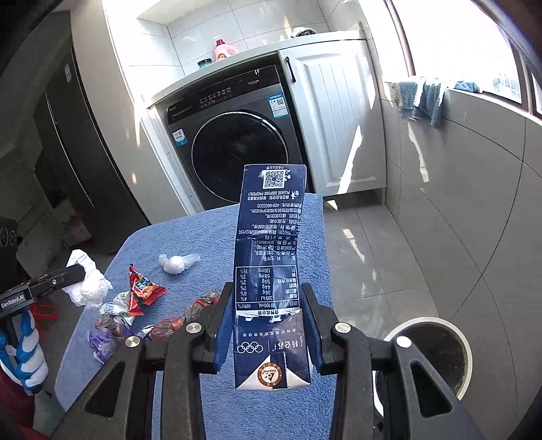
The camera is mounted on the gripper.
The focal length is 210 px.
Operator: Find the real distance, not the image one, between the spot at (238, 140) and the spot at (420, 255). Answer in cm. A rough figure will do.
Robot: 94 cm
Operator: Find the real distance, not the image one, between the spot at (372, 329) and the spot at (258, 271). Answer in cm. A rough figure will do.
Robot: 69 cm
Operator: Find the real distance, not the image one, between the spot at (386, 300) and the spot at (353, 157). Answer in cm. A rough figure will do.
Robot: 68 cm
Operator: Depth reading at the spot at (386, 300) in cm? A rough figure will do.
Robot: 66 cm
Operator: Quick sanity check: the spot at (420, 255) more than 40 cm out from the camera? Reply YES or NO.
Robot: YES
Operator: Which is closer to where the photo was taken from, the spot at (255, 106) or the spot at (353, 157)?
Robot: the spot at (255, 106)
